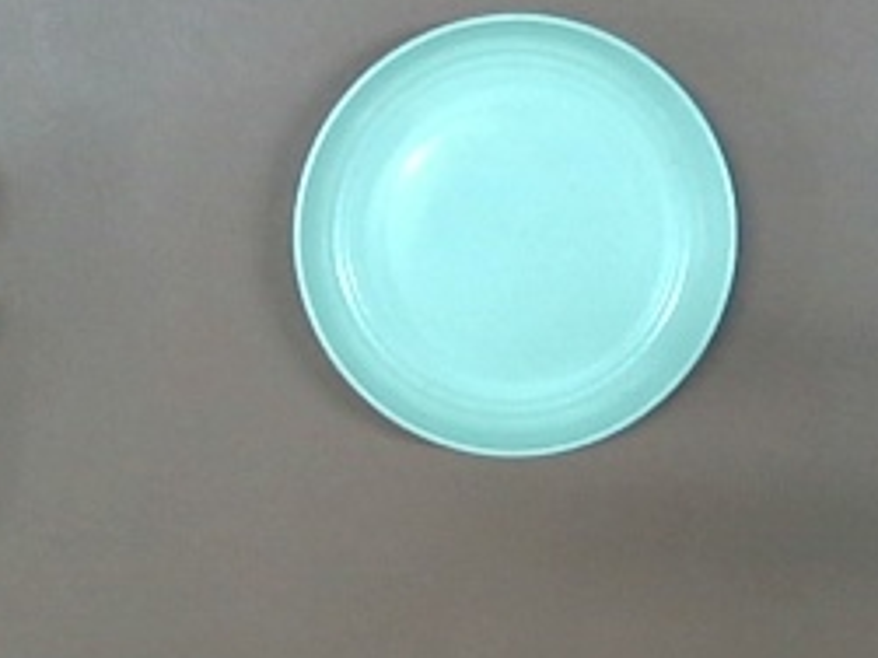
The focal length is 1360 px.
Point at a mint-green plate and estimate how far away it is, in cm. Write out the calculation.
Position in the image: (512, 225)
Opposite edges: (295, 234), (736, 234)
Apparent size = 736 - 295 = 441 px
Actual size ≈ 19.8 cm
Distance from the camera = focal length × actual size / apparent size = 1360 × 19.8 / 441 = 61.1 cm
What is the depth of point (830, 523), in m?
0.655
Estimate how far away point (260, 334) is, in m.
0.634
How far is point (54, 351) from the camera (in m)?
0.632
